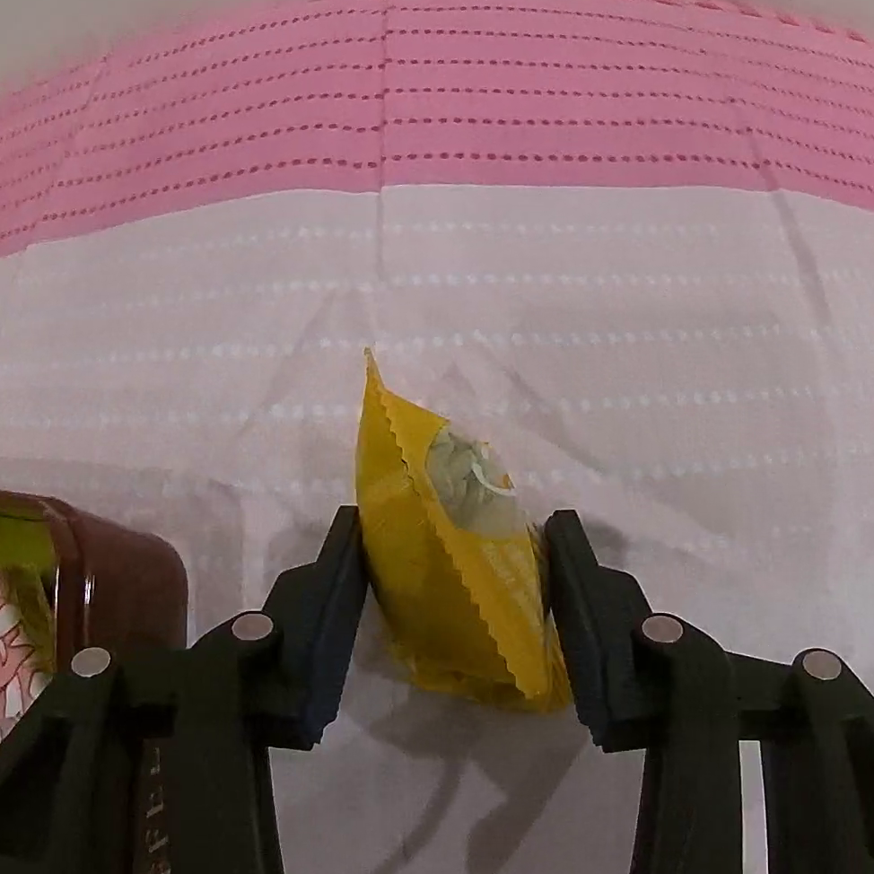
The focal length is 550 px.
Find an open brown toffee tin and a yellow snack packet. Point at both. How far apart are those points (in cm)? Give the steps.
Open brown toffee tin: at (112, 562), depth ≈ 9.1 cm
Yellow snack packet: at (444, 580), depth ≈ 8.9 cm
Gap in the image plane ≈ 6.7 cm
Depth gap = 9.1 - 8.9 = 0.2 cm
Distance = √(gap in the image plane² + depth gap²) = √(6.7² + 0.2²) = 6.7 cm
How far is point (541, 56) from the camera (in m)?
0.19
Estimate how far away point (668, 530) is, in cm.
12.0
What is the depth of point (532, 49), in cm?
19.6
